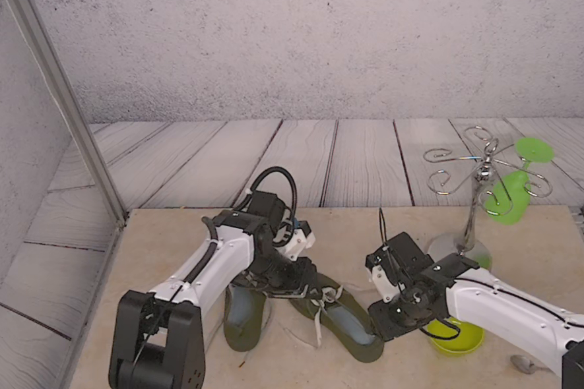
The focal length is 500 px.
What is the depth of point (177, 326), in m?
0.541
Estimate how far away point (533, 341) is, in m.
0.555
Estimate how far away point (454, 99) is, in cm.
104.8
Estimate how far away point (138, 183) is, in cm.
120.9
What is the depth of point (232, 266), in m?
0.676
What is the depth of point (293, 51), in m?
0.971
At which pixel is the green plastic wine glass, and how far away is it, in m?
(513, 204), 1.020 m
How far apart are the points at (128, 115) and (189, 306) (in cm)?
67.2
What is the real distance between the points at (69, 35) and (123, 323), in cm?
66.7
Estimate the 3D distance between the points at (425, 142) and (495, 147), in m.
0.258
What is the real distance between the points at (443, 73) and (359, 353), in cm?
58.3
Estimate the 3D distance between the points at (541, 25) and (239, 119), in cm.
62.6
